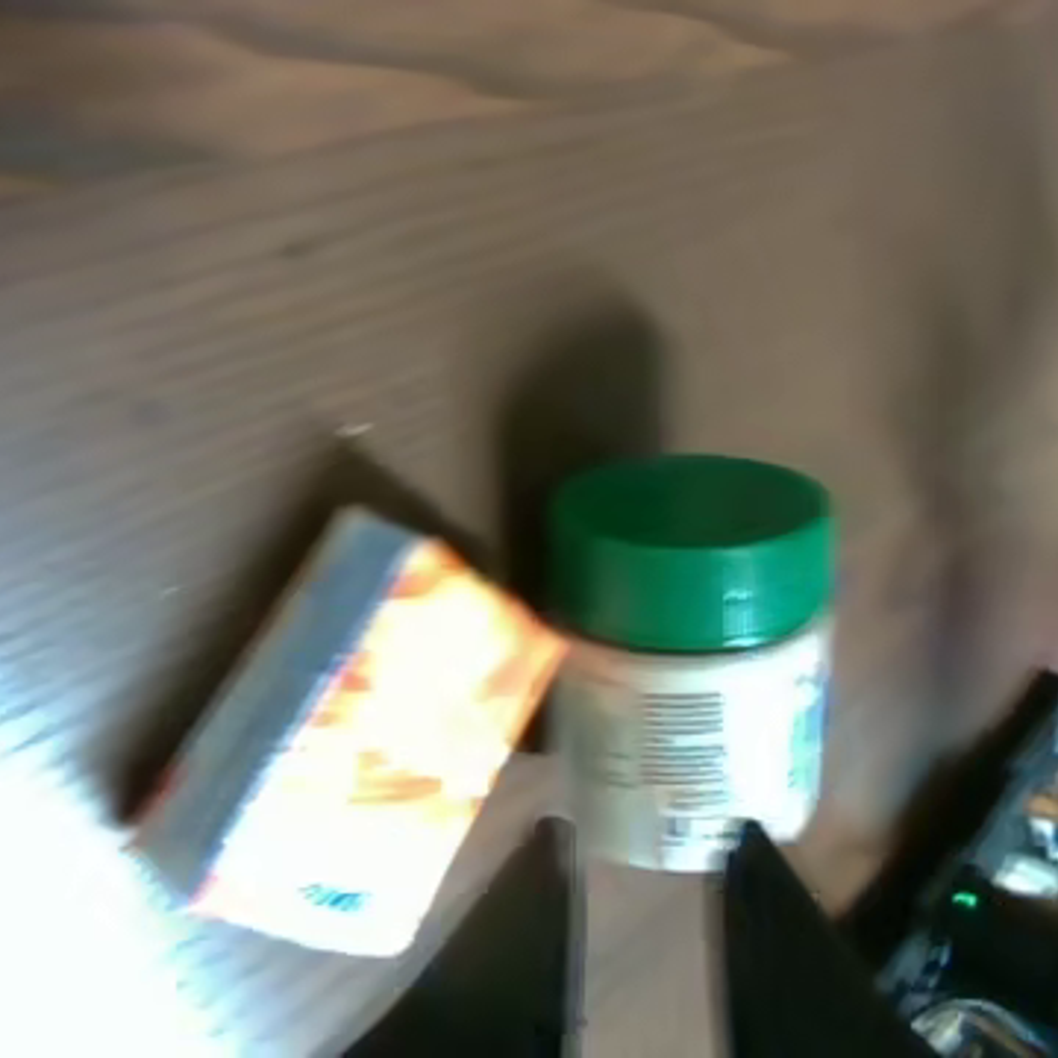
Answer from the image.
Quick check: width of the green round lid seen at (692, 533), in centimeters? ~6.2cm
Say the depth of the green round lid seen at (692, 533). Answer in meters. ~0.199m
